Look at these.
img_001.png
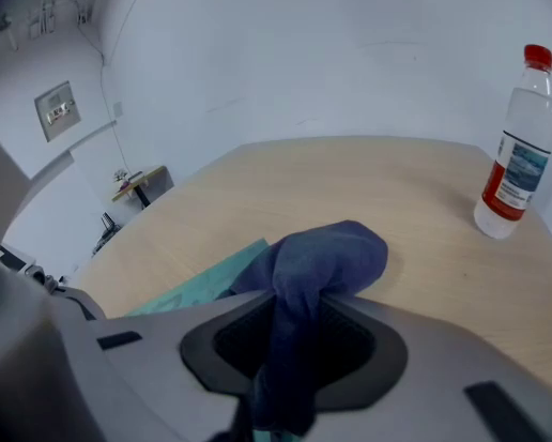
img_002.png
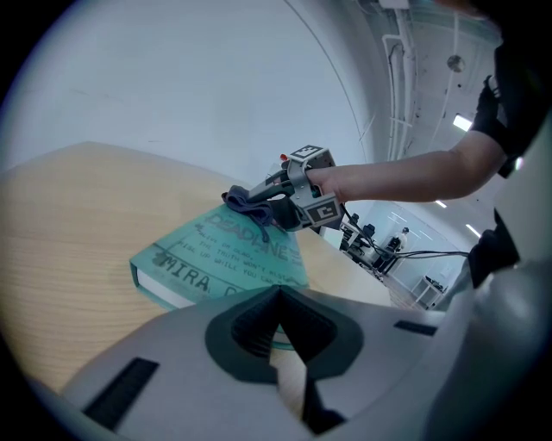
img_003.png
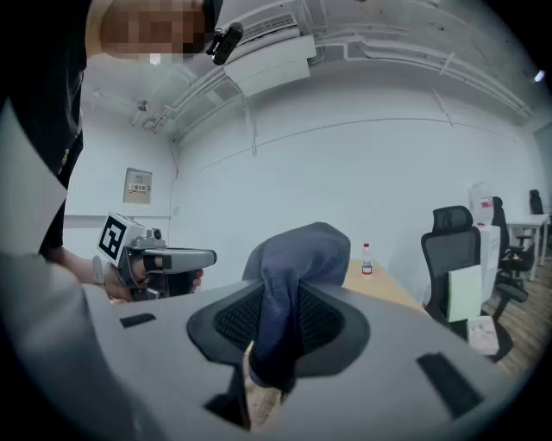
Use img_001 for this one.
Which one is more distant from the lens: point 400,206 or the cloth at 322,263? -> Point 400,206 is farther.
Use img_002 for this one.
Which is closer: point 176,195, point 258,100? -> Looks like point 176,195.
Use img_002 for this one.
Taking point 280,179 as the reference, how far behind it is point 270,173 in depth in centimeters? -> Around 26.8cm, I think.
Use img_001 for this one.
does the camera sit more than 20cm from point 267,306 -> no
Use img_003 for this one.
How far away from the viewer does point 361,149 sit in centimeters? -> About 105.0cm.
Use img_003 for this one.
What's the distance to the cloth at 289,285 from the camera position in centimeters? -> Depth: 9.7cm.
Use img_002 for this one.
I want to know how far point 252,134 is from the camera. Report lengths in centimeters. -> 77.0cm.
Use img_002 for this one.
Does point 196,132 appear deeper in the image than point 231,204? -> yes
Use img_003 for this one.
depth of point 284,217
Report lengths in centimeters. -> Roughly 133.0cm from the viewpoint.
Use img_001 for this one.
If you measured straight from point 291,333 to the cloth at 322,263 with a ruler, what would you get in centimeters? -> Best guess: 5.1cm.
